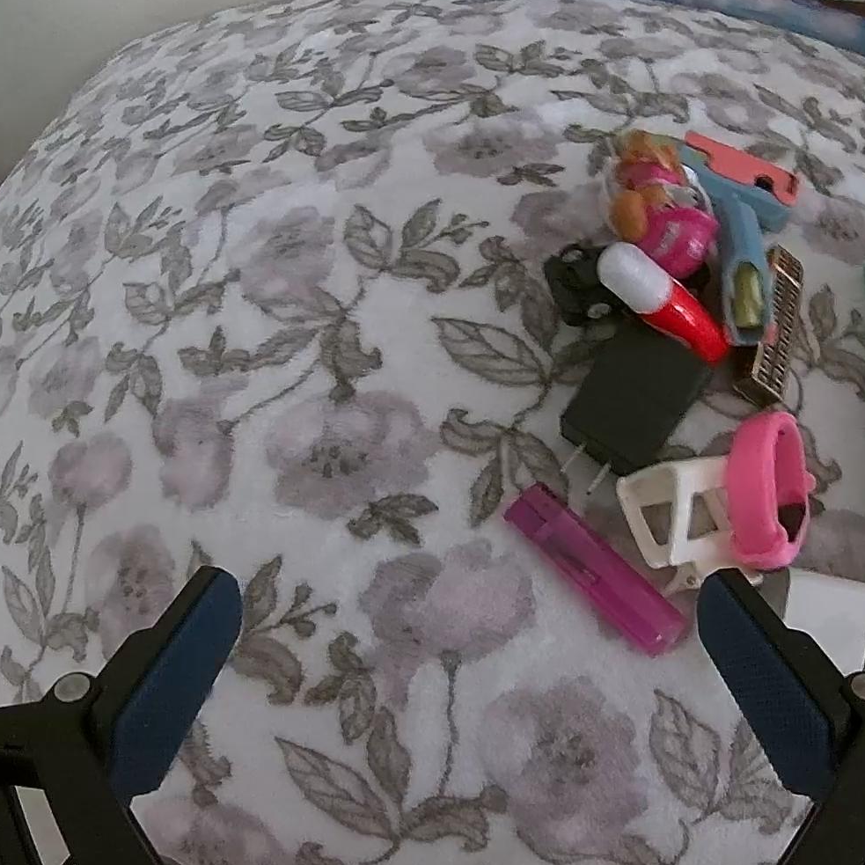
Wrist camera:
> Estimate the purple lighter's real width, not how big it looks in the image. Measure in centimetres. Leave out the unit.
2.0
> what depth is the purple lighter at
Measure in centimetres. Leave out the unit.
18.8
